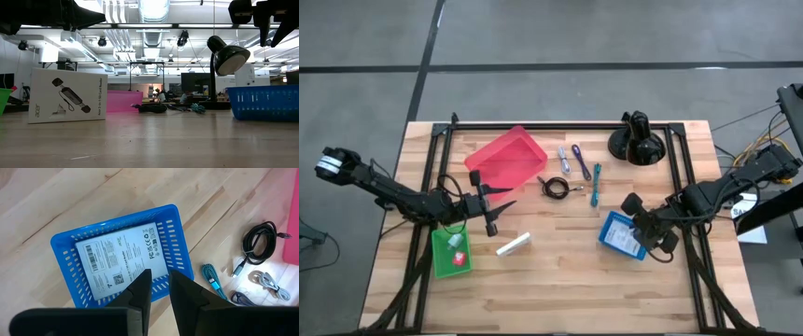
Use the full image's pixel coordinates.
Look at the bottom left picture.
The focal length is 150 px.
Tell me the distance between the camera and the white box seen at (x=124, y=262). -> about 22.7 cm
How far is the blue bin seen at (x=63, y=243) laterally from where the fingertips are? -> left by 11.2 cm
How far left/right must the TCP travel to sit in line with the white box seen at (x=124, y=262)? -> left by 4.8 cm
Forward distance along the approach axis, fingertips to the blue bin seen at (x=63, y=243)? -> about 7.4 cm
